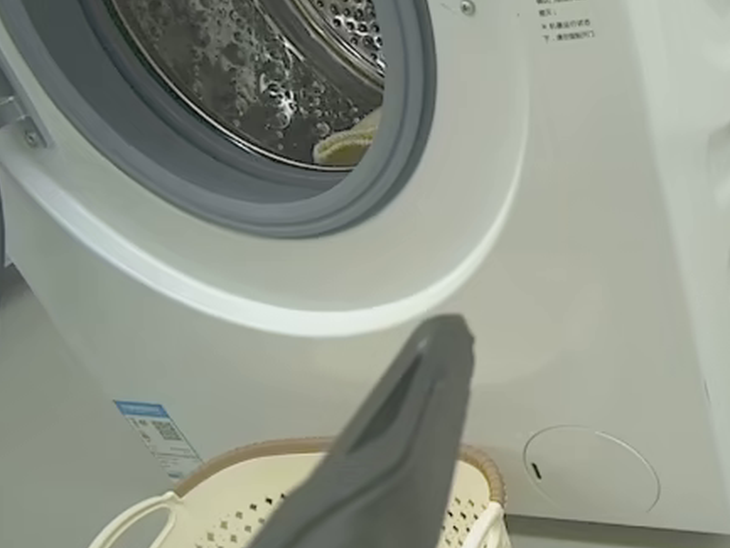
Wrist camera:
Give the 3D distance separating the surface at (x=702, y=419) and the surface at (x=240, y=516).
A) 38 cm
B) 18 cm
A
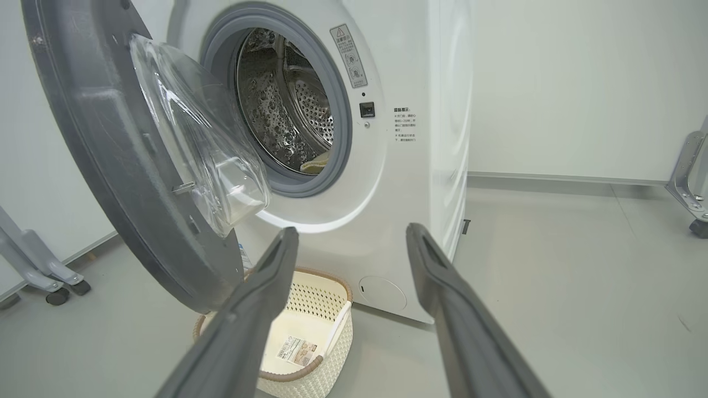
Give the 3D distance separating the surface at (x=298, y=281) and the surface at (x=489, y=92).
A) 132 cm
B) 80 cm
B
